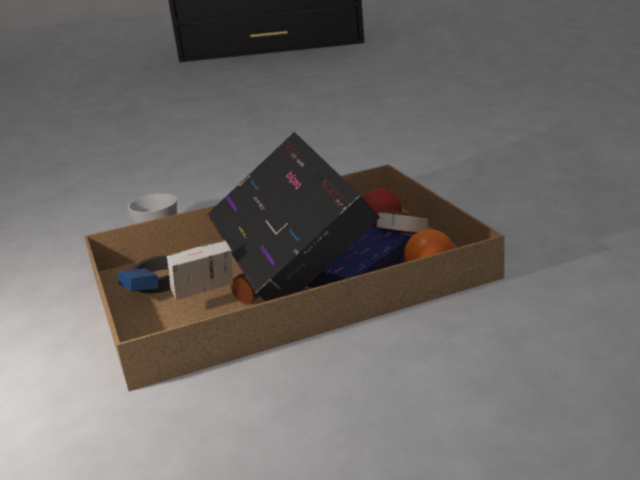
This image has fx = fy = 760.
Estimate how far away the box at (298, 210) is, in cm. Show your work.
Physical span ~ 20.6 cm
Edge pixels: (239, 266), (337, 174)
Span in the image = sqrt((337 - 239)**2 + (266 - 174)**2) = 134 px
Distance = focal length * physical span / span in the image = 760 * 20.6 / 134 = 116.8 cm
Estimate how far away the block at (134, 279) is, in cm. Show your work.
Physical span ~ 6.4 cm
Edge pixels: (118, 282), (157, 277)
Span in the image = sqrt((157 - 118)**2 + (282 - 277)**2) = 39 px
Distance = focal length * physical span / span in the image = 760 * 6.4 / 39 = 124.7 cm
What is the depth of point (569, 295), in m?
1.139
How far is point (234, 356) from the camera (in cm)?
106.8
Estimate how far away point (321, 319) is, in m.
1.101
